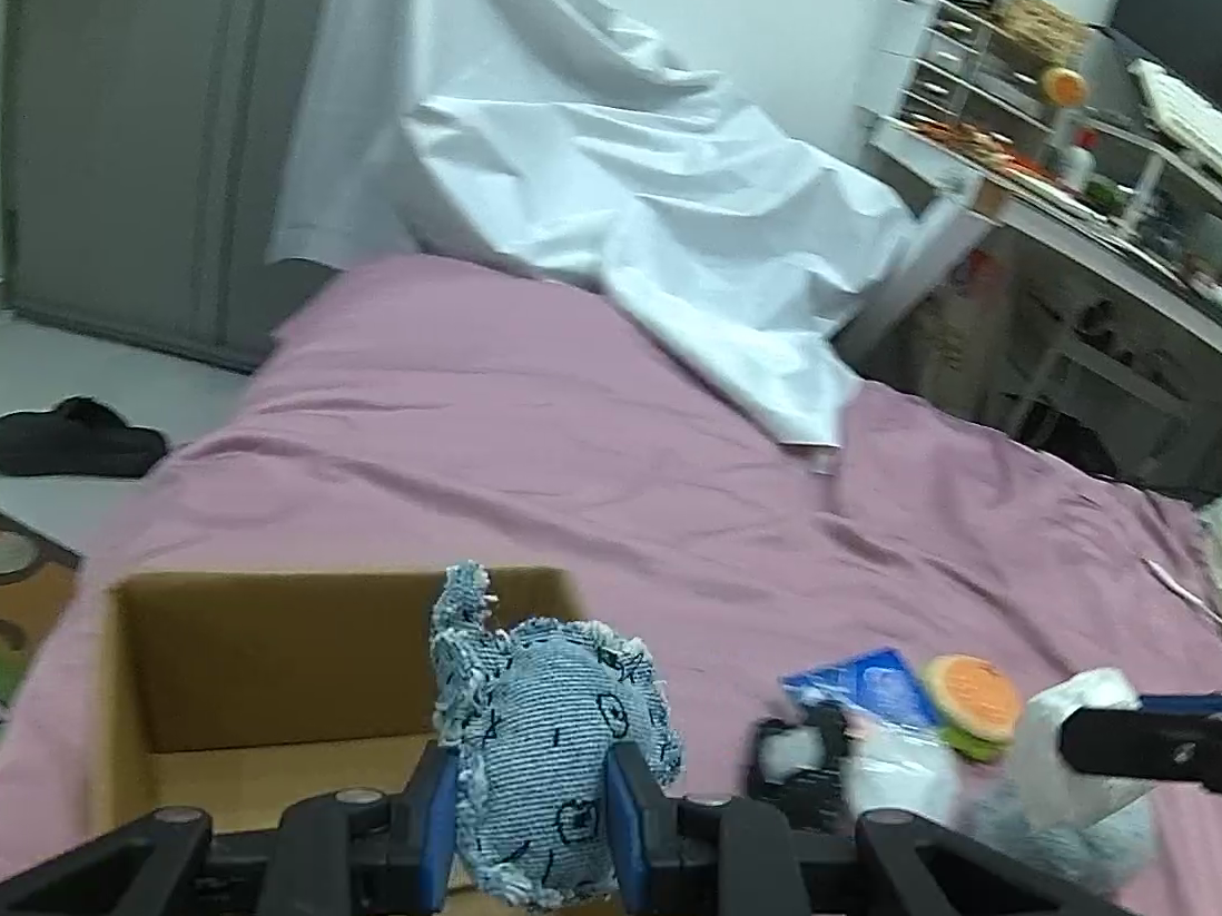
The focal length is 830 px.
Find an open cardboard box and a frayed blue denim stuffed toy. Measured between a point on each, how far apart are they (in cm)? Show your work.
Open cardboard box: at (234, 646), depth: about 27.3 cm
Frayed blue denim stuffed toy: at (545, 768), depth: about 14.8 cm
Offset in the image plane: about 10.6 cm
Depth offset = 27.3 - 14.8 = 12.5 cm
Distance = sqrt(offset in the image plane^2 + depth offset^2) = sqrt(10.6^2 + 12.5^2) = 16.4 cm
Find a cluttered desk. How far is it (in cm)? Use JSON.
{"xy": [1213, 245], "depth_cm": 92.4}
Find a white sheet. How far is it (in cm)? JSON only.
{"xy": [612, 156], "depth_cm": 82.1}
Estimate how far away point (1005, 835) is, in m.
0.319
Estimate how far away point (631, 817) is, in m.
0.117
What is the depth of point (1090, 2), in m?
0.785
